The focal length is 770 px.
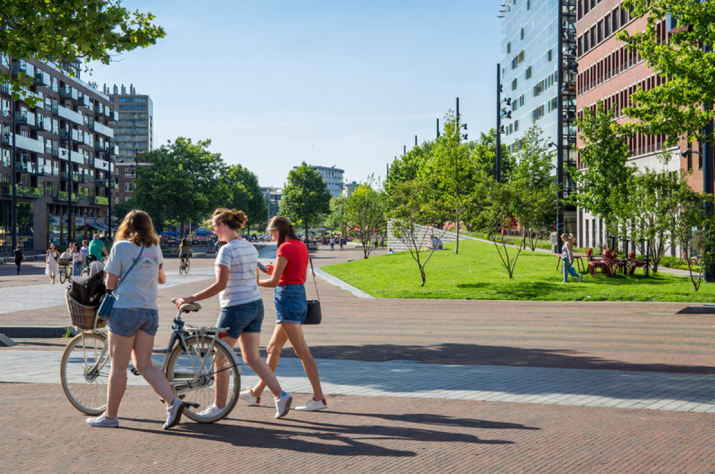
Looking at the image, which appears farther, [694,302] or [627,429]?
[694,302]

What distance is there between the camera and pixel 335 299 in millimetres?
21877

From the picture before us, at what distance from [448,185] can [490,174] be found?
880 inches

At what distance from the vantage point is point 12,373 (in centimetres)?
927

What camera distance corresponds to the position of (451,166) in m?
46.3

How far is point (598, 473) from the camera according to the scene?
5.13 metres

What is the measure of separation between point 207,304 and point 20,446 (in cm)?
1432

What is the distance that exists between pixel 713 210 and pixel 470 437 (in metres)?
21.7

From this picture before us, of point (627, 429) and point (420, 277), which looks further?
point (420, 277)

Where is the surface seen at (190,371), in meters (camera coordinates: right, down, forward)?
(-1.43, 1.15, 6.62)

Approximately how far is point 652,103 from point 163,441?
720 inches

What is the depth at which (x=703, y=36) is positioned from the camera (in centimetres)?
2038

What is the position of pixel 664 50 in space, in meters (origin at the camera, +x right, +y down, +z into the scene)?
(8.21, -4.98, 20.62)

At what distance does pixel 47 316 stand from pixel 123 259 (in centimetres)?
1177

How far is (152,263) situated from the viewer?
6278mm

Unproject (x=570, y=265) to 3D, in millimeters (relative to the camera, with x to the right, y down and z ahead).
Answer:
(6834, 914, 24670)

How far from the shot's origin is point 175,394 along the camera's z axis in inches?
254

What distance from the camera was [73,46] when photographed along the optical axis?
45.6ft

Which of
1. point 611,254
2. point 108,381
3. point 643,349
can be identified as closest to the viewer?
point 108,381

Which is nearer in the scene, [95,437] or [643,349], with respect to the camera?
[95,437]

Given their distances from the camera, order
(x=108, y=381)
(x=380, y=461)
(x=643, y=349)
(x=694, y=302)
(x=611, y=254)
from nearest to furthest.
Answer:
(x=380, y=461) < (x=108, y=381) < (x=643, y=349) < (x=694, y=302) < (x=611, y=254)

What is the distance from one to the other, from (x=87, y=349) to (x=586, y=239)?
58.8 m

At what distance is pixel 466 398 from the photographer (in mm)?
7705
